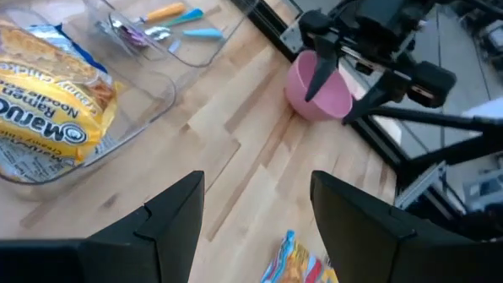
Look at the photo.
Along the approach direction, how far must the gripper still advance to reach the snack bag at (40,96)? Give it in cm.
around 12.2 cm
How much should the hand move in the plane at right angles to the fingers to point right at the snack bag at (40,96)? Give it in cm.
left 17.0 cm / up 0.8 cm
